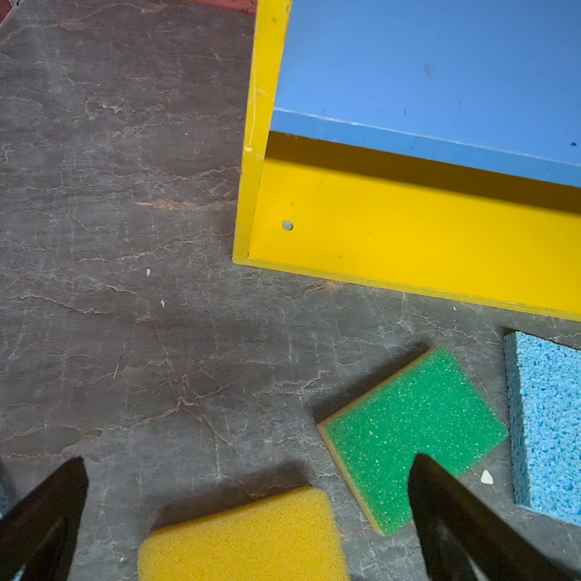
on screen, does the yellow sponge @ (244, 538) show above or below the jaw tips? below
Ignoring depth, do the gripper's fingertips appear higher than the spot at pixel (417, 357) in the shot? no
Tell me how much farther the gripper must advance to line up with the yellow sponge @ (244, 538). ~0.044 meters
